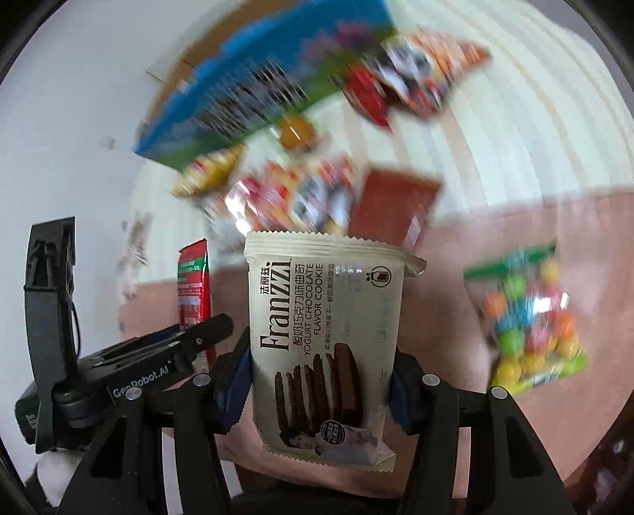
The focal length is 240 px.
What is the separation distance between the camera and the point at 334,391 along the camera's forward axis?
87 mm

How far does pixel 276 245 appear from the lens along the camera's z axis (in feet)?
0.305

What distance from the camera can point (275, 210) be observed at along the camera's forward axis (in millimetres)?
217

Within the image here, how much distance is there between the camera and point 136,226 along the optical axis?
41.9cm

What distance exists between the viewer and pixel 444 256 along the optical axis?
15.1 cm

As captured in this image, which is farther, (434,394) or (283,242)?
(283,242)

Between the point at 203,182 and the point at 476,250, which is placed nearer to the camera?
the point at 476,250

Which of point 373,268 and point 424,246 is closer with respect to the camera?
point 373,268

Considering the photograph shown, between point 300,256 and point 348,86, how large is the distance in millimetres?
204

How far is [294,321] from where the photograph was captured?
0.300 ft

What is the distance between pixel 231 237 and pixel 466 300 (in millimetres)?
235

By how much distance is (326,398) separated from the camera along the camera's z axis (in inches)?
3.45

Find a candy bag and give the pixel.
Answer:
(527, 317)

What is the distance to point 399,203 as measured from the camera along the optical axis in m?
0.170

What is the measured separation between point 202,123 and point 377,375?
1.005 feet

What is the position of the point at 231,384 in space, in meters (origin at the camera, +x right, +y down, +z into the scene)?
(-0.030, 0.040, 0.075)

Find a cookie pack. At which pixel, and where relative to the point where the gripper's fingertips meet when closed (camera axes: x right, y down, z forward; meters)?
(325,337), offset (0.002, -0.011, -0.039)

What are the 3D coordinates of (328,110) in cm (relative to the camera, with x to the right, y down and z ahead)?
(1.2, -16.8, 21.5)

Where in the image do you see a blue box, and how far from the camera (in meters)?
(254, 91), 0.197 meters

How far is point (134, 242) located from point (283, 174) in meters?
0.406
